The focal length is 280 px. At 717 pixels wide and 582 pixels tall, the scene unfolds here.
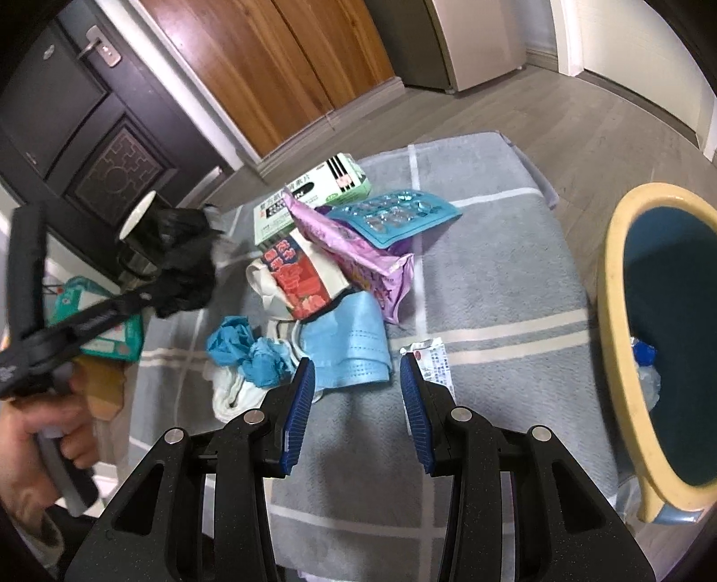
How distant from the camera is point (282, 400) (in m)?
0.087

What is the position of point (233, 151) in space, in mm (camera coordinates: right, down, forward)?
(-531, -608, 963)

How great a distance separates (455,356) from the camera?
6.42 inches

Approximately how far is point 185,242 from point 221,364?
0.108 m

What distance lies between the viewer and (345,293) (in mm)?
213

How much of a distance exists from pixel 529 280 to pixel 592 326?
5.6 cm

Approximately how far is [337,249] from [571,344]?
0.159m

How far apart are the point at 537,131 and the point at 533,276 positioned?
2.220 feet

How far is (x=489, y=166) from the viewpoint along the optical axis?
0.726 ft

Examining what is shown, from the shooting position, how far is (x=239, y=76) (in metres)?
0.534

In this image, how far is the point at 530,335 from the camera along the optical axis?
14.8cm

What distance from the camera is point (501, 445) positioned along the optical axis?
6.5 cm

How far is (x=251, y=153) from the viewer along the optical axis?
2.404 ft

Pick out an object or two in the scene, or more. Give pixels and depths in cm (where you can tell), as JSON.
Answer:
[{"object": "blue face mask", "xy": [344, 349], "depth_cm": 15.6}, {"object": "purple wrapper", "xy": [358, 259], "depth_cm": 15.9}, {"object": "blue glove", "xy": [255, 351], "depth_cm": 17.9}, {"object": "green medicine box", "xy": [313, 197], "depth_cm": 26.9}, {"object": "teal blister pack", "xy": [395, 215], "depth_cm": 19.2}, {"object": "yellow-rimmed blue bin", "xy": [614, 291]}]

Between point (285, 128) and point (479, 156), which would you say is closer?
point (479, 156)

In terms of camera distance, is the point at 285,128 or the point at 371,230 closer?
the point at 371,230

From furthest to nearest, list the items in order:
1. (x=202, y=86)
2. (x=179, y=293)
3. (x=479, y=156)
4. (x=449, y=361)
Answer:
(x=202, y=86) > (x=479, y=156) > (x=179, y=293) > (x=449, y=361)

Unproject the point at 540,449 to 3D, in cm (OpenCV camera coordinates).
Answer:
(5.1, 4.3, 5.6)
